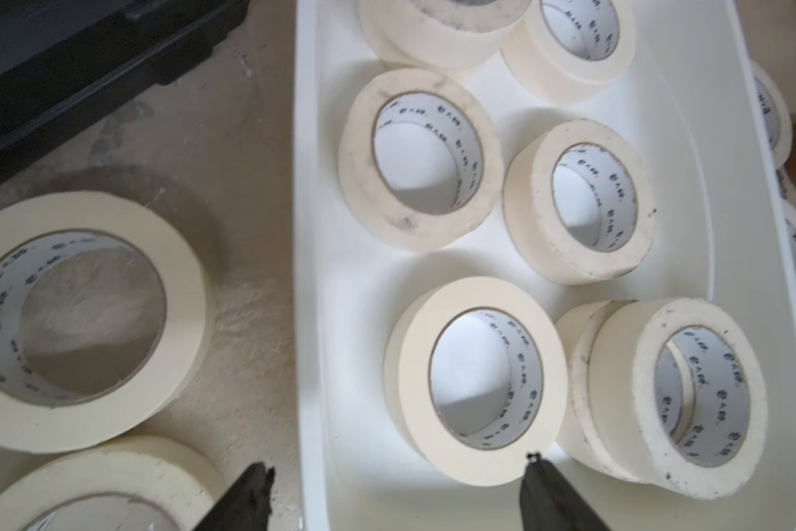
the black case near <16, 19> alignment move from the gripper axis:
left: 17.1 cm and up: 9.7 cm
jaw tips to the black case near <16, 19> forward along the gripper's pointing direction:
13.8 cm
